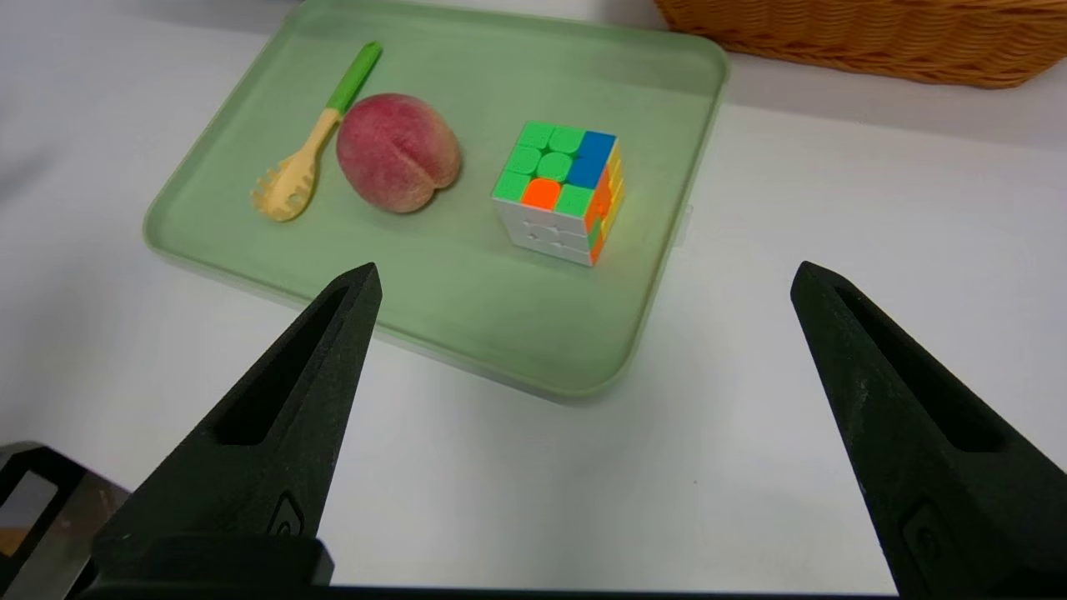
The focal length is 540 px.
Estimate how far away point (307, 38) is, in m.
0.470
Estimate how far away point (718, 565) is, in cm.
25.5
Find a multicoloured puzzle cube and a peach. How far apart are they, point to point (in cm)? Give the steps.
Multicoloured puzzle cube: pixel (561, 190), depth ≈ 28.8 cm
Peach: pixel (398, 147), depth ≈ 31.6 cm
Gap across the image ≈ 9.9 cm
Depth gap = 31.6 − 28.8 = 2.8 cm
Straight-line distance = √(gap across the image² + depth gap²) = √(9.9² + 2.8²) = 10.3 cm
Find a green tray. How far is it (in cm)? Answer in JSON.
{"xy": [531, 317], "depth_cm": 32.4}
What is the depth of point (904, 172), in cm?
31.6
